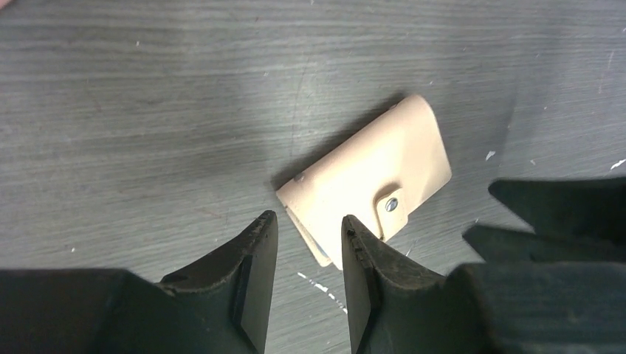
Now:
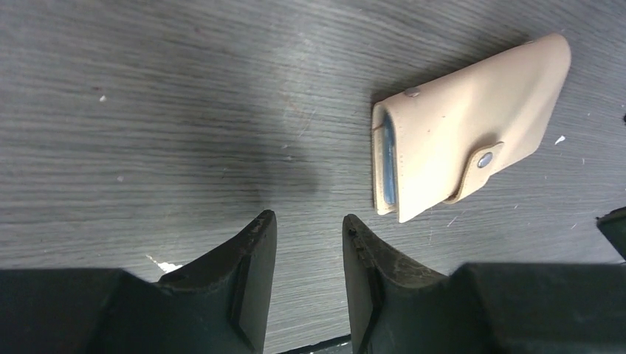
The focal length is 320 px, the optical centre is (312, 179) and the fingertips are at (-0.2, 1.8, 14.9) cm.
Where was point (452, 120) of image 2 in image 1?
[341, 187]
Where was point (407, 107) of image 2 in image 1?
[296, 191]
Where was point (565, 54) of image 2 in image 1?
[425, 109]
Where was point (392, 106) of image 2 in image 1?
[283, 195]
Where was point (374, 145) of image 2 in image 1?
[291, 218]
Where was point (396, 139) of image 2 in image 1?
[296, 215]
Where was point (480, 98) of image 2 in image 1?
[360, 165]
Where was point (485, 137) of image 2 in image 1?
[385, 187]
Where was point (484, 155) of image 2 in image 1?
[388, 201]
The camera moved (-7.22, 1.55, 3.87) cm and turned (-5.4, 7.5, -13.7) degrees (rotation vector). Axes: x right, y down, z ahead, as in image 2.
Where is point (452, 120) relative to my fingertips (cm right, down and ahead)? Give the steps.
In image 1: (341, 187)
Lens distortion: small
Without the rotation = (341, 187) rotated by (5.4, -7.5, 13.7) degrees = (300, 159)
Disparity in x = 300 − 452 = -152 px
Pixels from centre = 300 − 312 = -12 px
Depth = (focal length × move right − pixels from centre × move ahead) / disparity = (320 × (-7.22) − (-12) × 3.87) / (-152) = (-2310.4 − (-46.44)) / (-152) = -2263.96 / (-152) = 14.9 cm
Right of the camera = (x − centre x) × depth / focal length = (452 − 312) × 14.9 / 320 = 6.5 cm
Down from the camera = (y − centre y) × depth / focal length = (120 − 179) × 14.9 / 320 = -2.7 cm
Offset = (right, down, depth) − fingertips = (6.5, -2.7, 14.9) − (-0.2, 1.8, 14.9) = (6.7, -4.5, 0.0) cm
If I closed now, would that point be between the fingertips? no
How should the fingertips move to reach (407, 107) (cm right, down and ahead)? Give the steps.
In image 1: (296, 191)
Lens distortion: small
Without the rotation = (296, 191) rotated by (5.4, -7.5, 13.7) degrees = (255, 152)
Disparity in x = 255 − 407 = -152 px
Pixels from centre = 255 − 312 = -57 px
Depth = (focal length × move right − pixels from centre × move ahead) / disparity = (320 × (-7.22) − (-57) × 3.87) / (-152) = (-2310.4 − (-220.59)) / (-152) = -2089.81 / (-152) = 13.7 cm
Right of the camera = (x − centre x) × depth / focal length = (407 − 312) × 13.7 / 320 = 4.1 cm
Down from the camera = (y − centre y) × depth / focal length = (107 − 179) × 13.7 / 320 = -3.1 cm
Offset = (right, down, depth) − fingertips = (4.1, -3.1, 13.7) − (-0.2, 1.8, 14.9) = (4.3, -4.9, -1.2) cm
If I closed now, would that point be between the fingertips? no
